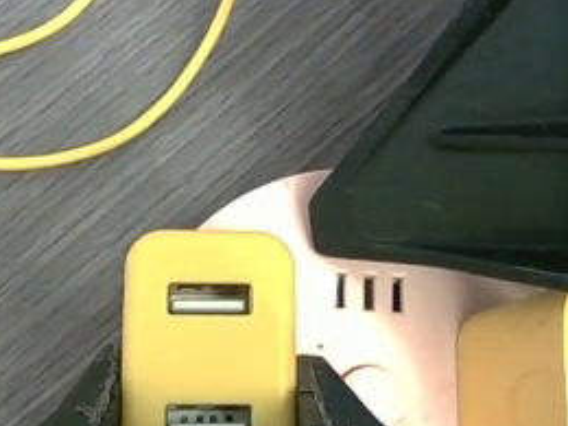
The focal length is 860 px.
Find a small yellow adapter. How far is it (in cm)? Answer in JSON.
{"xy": [208, 293], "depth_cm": 12.9}
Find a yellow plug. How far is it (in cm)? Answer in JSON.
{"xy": [549, 359], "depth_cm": 15.1}
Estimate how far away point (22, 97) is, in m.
0.21
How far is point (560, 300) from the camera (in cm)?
14.9
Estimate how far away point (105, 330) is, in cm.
20.2
